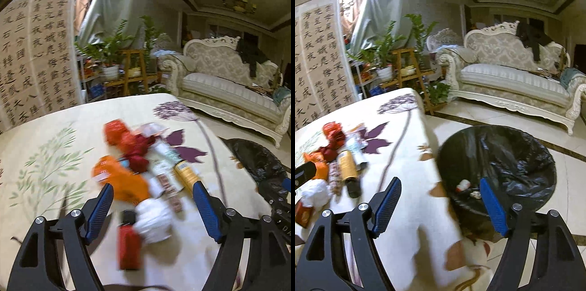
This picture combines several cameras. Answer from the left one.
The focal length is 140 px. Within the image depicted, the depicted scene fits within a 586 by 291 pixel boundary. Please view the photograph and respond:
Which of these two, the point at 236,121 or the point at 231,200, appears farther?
the point at 236,121

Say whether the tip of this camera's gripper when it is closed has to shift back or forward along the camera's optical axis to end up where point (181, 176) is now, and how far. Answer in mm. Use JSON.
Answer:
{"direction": "forward", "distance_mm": 42}

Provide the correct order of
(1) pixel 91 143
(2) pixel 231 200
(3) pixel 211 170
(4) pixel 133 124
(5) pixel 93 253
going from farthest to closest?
1. (4) pixel 133 124
2. (1) pixel 91 143
3. (3) pixel 211 170
4. (2) pixel 231 200
5. (5) pixel 93 253

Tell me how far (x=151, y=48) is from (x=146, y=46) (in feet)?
0.18

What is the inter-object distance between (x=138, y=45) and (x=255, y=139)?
182.0 centimetres

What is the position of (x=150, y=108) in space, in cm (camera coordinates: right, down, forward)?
(1.5, -10.2, 37.0)

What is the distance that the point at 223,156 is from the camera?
0.736ft

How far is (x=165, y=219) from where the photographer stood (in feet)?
0.39

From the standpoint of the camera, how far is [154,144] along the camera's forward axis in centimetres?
22.9

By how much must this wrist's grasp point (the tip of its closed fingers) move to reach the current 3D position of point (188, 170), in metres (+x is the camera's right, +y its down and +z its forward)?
(0.049, -0.007, 0.041)

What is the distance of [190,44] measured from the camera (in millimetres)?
1685

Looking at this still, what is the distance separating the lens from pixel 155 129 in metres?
0.24

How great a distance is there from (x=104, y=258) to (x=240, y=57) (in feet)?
7.58

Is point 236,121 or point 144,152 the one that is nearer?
point 144,152

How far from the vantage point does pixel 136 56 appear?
107.6 cm

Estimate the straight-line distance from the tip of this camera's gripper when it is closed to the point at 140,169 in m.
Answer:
0.06

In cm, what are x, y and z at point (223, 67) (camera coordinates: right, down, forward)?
(111.5, -113.9, 151.7)

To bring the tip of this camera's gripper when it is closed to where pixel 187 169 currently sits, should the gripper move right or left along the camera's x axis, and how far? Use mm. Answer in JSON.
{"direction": "right", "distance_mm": 48}

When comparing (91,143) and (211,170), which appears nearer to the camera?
(211,170)

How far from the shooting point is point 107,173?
15.6cm

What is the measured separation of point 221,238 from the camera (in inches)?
2.09

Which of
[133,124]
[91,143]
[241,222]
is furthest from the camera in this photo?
[133,124]

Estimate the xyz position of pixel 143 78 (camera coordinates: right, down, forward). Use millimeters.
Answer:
(-22, -640, 1197)

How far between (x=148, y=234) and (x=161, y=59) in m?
1.76

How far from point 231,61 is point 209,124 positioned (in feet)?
3.60

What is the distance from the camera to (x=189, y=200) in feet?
0.55

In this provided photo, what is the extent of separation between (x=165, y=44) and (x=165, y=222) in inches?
151.39
